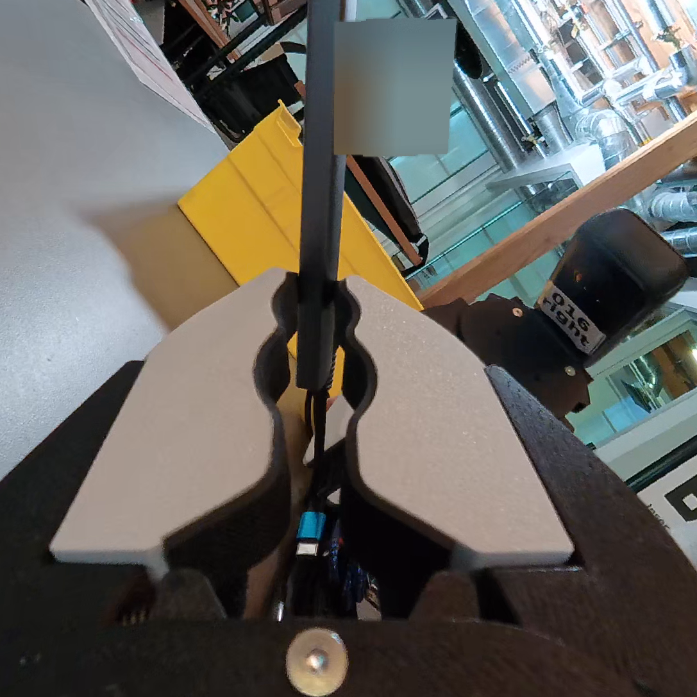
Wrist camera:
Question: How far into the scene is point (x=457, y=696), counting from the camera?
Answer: 0.051m

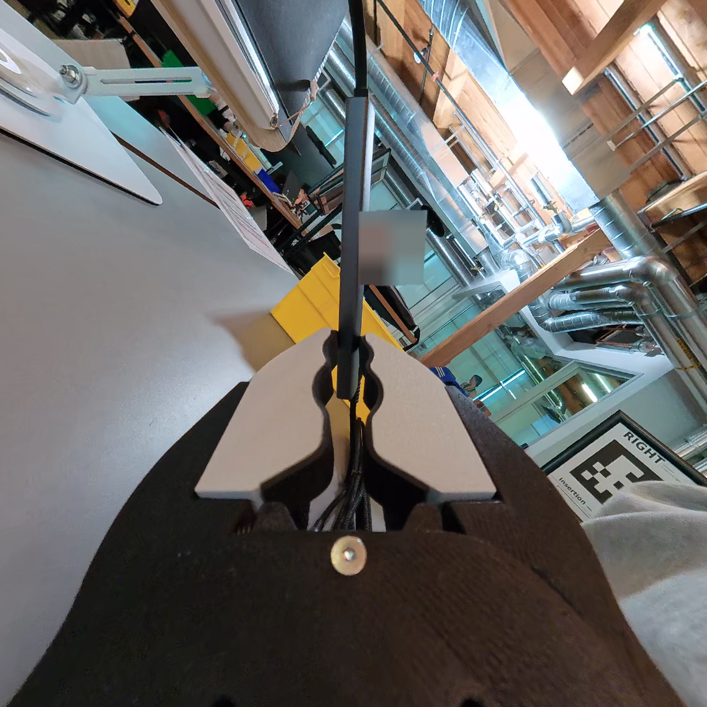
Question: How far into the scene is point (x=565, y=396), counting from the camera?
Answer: 4.145m

